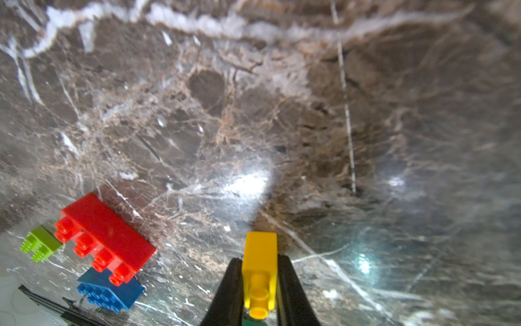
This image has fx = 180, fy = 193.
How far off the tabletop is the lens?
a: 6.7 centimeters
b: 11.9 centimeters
a
